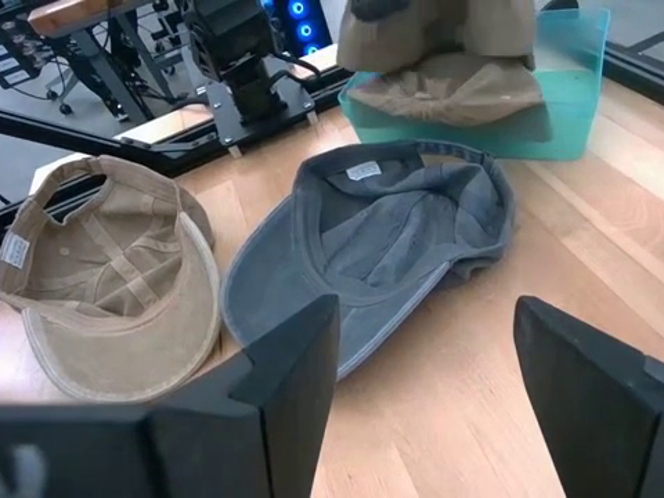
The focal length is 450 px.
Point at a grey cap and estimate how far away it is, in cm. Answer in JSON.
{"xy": [386, 226], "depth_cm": 40.5}
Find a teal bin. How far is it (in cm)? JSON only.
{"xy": [544, 133], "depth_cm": 41.9}
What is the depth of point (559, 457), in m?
0.086
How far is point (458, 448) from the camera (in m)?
0.281
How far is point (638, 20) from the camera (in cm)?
226.2
